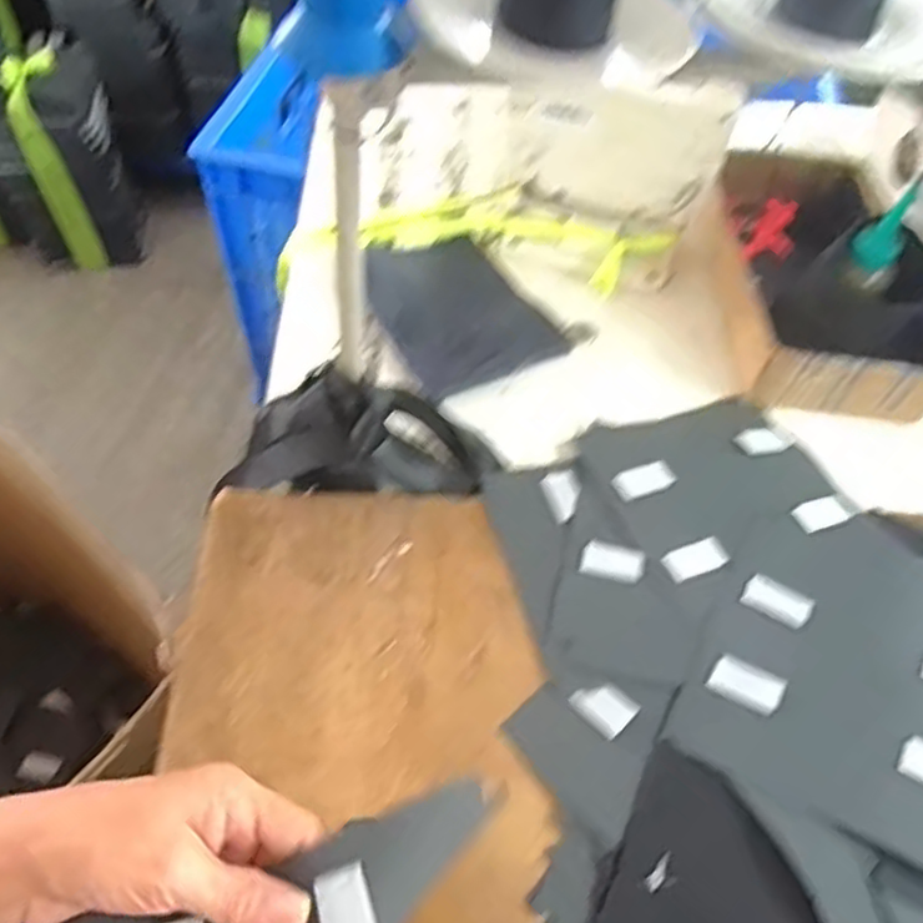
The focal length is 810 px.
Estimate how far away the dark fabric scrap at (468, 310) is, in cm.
65.3
